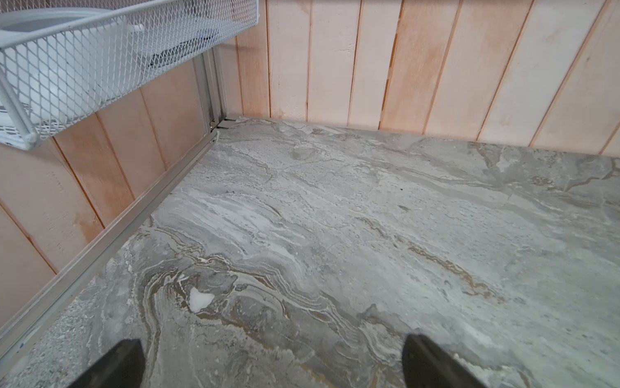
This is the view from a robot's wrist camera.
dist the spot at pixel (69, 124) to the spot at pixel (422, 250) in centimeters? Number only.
27.9
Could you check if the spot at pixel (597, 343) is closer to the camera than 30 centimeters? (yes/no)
yes
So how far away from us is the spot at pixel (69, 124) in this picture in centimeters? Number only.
14.4
